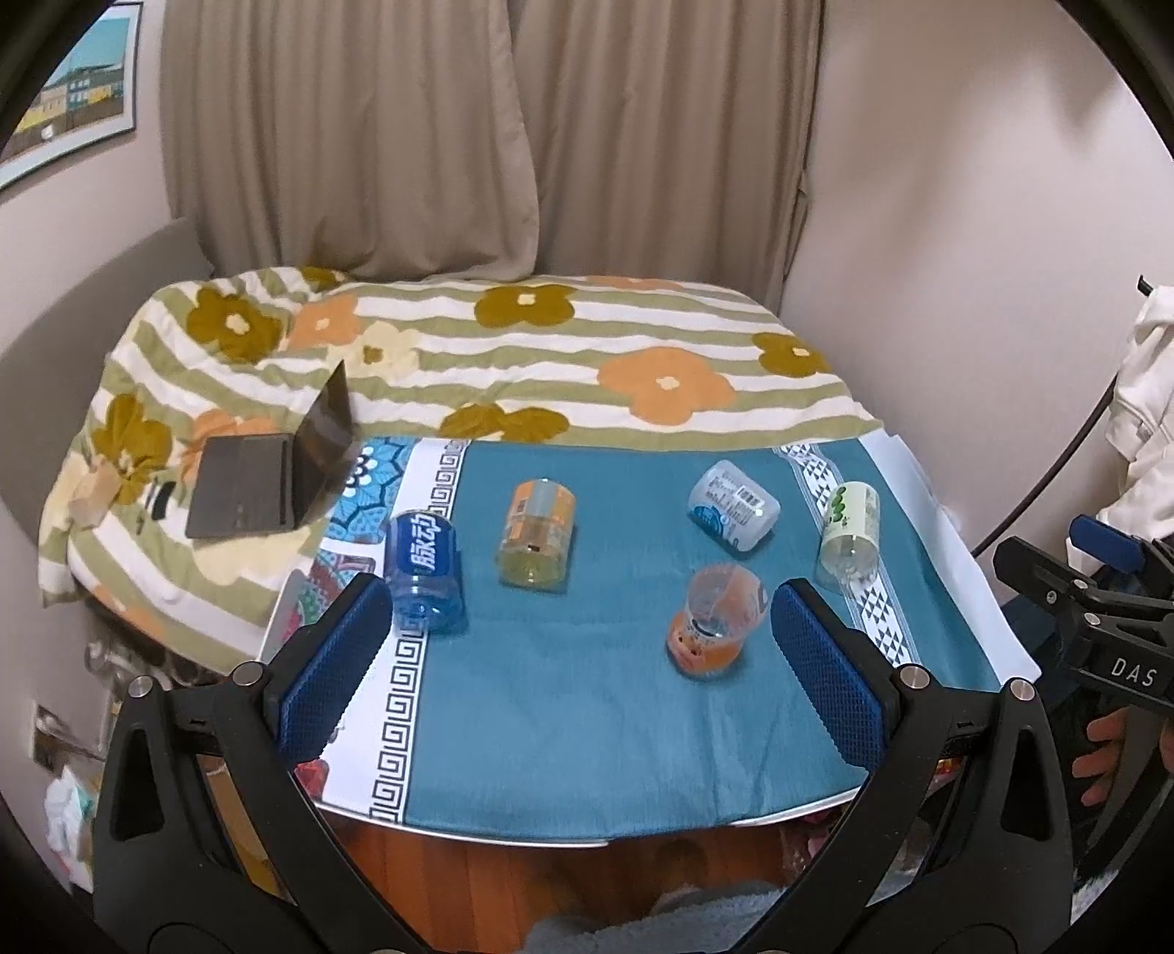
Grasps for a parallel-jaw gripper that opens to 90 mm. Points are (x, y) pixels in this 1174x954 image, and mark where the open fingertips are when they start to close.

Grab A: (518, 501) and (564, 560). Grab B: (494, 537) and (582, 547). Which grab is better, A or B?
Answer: B

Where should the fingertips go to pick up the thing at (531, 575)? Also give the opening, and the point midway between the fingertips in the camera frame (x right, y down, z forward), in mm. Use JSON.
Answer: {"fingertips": [[495, 529], [582, 542]], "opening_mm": 78, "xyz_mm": [-40, 76, 395]}

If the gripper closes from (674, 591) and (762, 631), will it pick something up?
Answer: Yes

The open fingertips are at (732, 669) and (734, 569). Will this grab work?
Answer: Yes

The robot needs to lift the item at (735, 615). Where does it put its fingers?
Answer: [[672, 588], [760, 642]]

